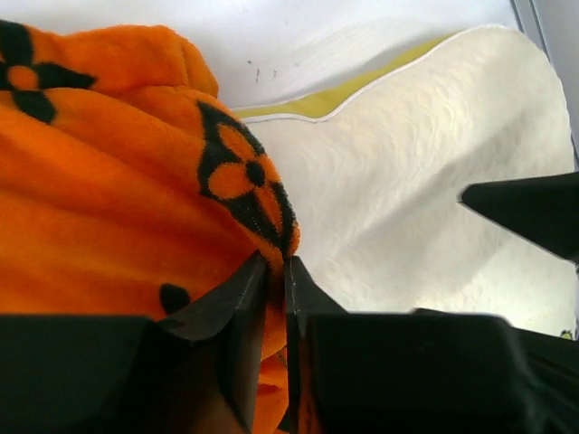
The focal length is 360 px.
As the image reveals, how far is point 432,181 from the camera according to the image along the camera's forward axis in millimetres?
236

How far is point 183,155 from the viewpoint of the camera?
138 mm

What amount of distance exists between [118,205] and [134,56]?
0.065 m

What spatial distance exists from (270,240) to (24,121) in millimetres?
103

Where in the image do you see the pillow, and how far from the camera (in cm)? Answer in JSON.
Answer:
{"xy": [425, 181], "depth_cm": 23.3}

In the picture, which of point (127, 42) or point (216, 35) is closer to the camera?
point (127, 42)

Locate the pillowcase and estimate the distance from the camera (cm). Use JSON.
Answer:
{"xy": [109, 209], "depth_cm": 13.7}

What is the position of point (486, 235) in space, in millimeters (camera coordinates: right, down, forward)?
(153, 14, 269)

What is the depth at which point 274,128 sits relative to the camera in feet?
0.617

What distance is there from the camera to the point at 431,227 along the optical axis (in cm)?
24.9

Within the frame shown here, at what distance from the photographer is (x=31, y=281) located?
0.129 metres

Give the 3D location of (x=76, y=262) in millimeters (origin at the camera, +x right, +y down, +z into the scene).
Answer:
(-82, 17, 133)

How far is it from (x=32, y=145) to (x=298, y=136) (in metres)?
0.121

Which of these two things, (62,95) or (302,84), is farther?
(302,84)

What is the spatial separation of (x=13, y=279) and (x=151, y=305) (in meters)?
0.050

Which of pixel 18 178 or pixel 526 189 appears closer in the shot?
pixel 18 178

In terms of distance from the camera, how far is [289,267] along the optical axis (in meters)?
0.120

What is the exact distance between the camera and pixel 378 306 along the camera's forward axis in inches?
9.18

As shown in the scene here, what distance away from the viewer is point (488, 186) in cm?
19.6
